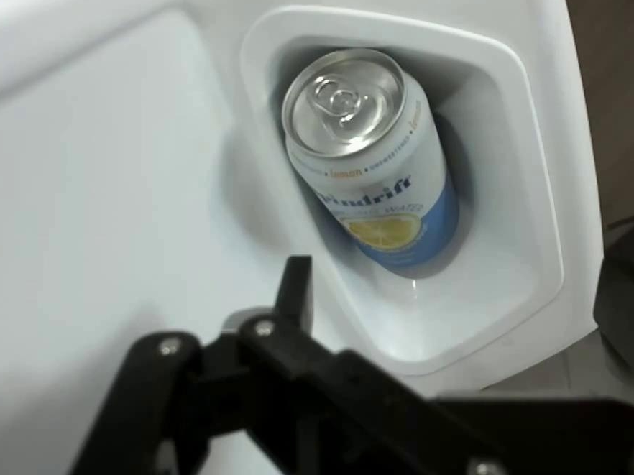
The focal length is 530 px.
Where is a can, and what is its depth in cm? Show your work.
Pixel: (383, 180)
Edges: (302, 180), (439, 139)
Size in the image = √((439 - 302)² + (180 - 139)²) = 143 px
Actual size ≈ 6.7 cm
Distance = focal length · actual size / size in the image = 530 · 6.7 / 143 = 24.8 cm
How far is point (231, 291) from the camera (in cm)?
23.8
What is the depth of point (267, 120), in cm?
25.0
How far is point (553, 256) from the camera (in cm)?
28.9
